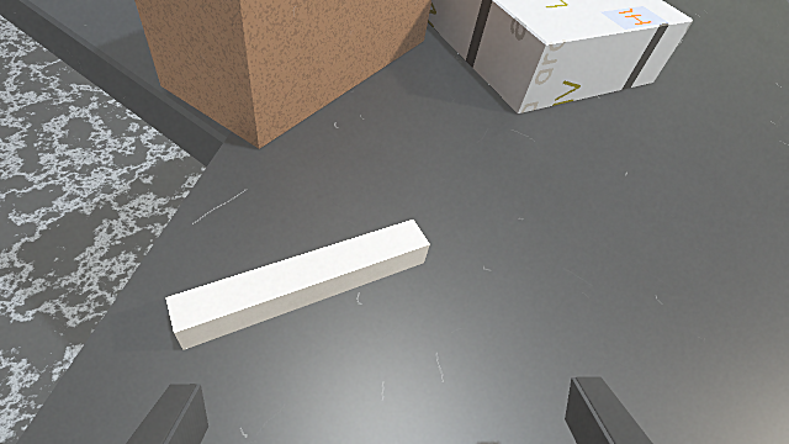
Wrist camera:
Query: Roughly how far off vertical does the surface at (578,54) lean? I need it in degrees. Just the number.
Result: 0
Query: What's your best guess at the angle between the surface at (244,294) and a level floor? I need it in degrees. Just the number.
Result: 0
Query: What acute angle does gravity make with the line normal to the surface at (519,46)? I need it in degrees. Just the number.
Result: 90
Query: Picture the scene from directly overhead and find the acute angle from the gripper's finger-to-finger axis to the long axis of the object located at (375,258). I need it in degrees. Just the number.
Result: 26
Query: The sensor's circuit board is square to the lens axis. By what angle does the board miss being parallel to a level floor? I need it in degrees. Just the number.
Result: 40
